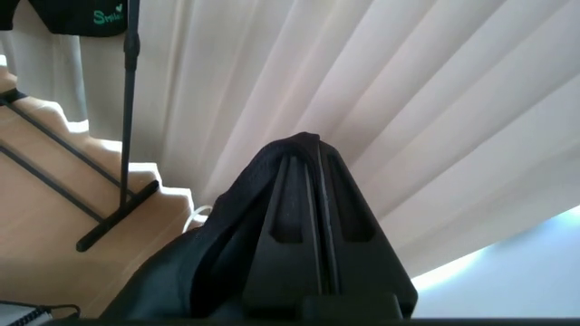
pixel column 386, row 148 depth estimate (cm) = 76
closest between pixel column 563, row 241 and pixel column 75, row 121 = pixel column 563, row 241
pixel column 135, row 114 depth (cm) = 114
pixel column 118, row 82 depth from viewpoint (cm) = 112
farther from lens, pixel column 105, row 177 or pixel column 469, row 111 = pixel column 105, row 177
